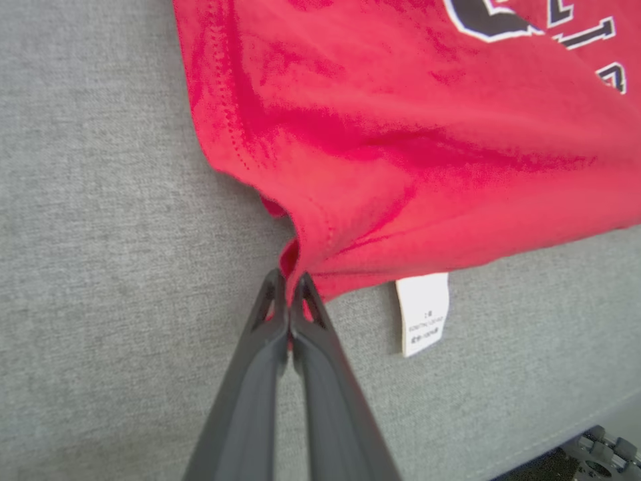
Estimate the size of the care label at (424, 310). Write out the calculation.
Physical span ~ 2.9 cm
Endpoints: (421, 276), (428, 346)
Span in pixels = sqrt((428 - 421)**2 + (346 - 276)**2) = 70 px
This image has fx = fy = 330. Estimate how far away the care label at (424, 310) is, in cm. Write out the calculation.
Depth = focal length * physical span / span in pixels = 330 * 2.9 / 70 = 13.7 cm
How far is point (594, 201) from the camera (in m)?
0.16
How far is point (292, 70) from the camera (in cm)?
12.7
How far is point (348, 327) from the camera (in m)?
0.13
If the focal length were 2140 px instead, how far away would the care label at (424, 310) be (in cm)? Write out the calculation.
Depth = focal length * physical span / span in pixels = 2140 * 2.9 / 70 = 88.7 cm
